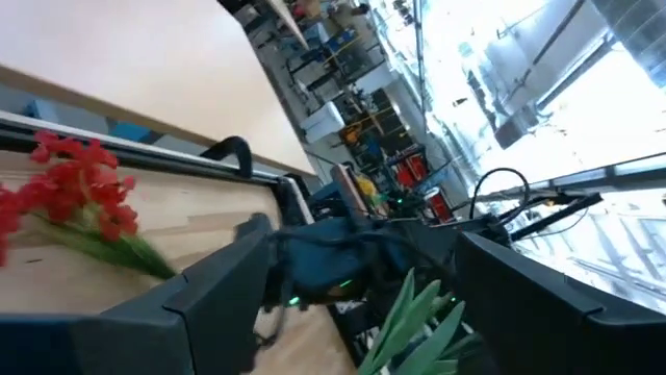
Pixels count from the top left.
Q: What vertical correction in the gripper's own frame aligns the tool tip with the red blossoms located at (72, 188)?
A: You'd move 5.1 cm down.
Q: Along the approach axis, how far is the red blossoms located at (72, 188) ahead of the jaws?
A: 20.1 cm more.
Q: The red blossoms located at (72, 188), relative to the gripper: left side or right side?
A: left
